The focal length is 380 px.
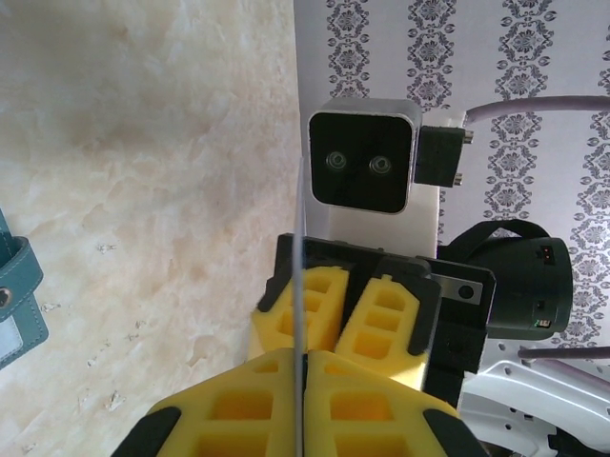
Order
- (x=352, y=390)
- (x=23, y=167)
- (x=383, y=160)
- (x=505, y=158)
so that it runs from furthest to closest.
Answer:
(x=505, y=158)
(x=23, y=167)
(x=383, y=160)
(x=352, y=390)

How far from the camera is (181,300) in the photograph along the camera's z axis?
0.344 meters

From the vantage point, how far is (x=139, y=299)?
29.3cm

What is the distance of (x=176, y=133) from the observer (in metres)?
0.328

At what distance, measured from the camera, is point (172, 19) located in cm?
31.6

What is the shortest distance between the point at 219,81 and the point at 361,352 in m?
0.350

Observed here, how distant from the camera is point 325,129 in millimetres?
149

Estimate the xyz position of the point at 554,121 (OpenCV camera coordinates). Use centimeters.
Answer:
(38.5, -16.6, 55.9)

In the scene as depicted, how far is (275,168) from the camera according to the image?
1.771 ft

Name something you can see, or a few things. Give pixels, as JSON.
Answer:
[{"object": "card", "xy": [298, 305]}]

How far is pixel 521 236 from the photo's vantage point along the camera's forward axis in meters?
0.238

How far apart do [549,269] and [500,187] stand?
0.460m

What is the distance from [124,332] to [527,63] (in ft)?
2.099

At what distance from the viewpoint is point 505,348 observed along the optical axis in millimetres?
294

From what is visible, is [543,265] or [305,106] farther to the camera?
[305,106]

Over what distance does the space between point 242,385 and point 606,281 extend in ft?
2.433

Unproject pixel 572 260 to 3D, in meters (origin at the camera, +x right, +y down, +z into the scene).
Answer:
(0.450, 0.047, 0.610)

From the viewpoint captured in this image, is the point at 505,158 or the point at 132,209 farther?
the point at 505,158
